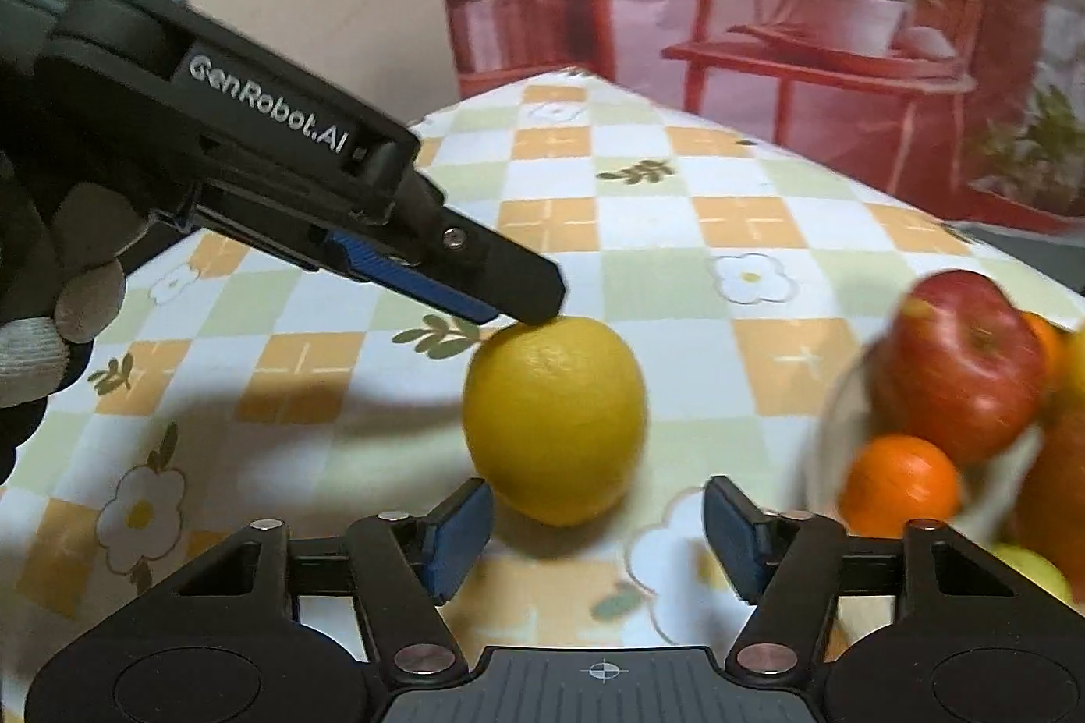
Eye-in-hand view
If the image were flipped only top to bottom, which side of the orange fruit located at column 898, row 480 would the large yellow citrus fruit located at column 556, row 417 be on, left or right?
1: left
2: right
1: left
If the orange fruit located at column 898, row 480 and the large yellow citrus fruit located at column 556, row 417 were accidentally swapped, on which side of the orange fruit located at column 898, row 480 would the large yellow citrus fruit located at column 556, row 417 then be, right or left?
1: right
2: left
1: right
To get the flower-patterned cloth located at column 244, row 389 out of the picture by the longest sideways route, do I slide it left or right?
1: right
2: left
1: right
